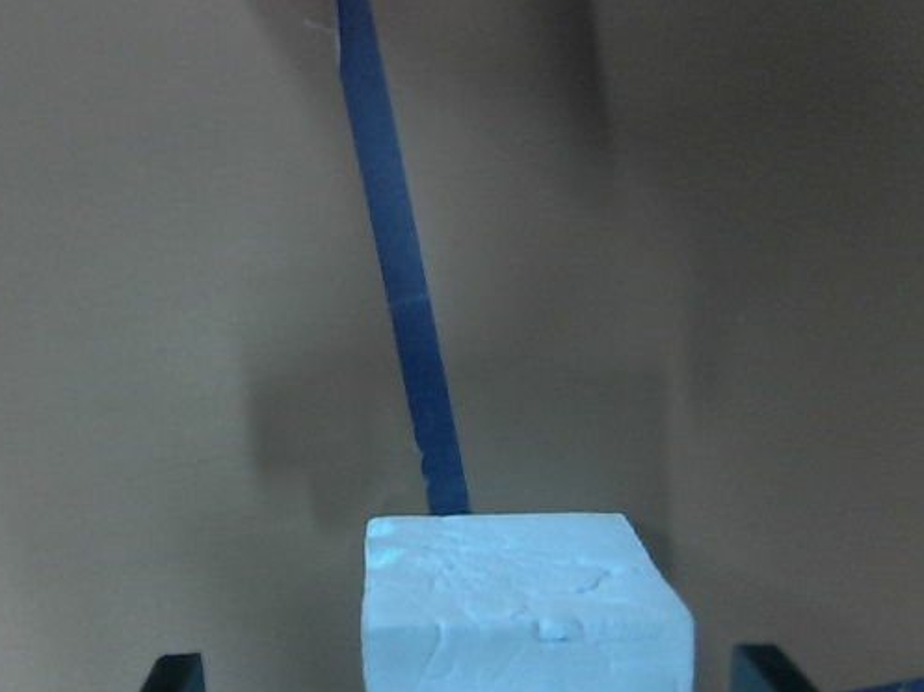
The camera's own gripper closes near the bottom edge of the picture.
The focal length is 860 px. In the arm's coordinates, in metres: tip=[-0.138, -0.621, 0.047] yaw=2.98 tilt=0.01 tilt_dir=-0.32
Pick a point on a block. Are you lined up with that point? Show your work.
Block: pixel (521, 652)
Going straight down, the gripper lands at: (462, 668)
Offset right in the image ~ 0.010 m
Offset up in the image ~ 0.008 m
Image right, in the arm's axes = (cos(yaw), sin(yaw)) = (cos(2.98), sin(2.98)) = (-0.987, 0.161)
Image up, in the arm's axes = (-sin(yaw), cos(yaw)) = (-0.161, -0.987)
Move = offset right * image right + offset up * image up = 0.010 * (-0.987, 0.161) + 0.008 * (-0.161, -0.987) = (-0.011, -0.006) m
New position = tip + move = (-0.138, -0.621) + (-0.011, -0.006) = (-0.149, -0.627) m
Distance to move = sqrt((-0.011)**2 + (-0.006)**2) = 0.013 m
Lined up (within 0.02 m)? 0.013 < 0.02, so yes
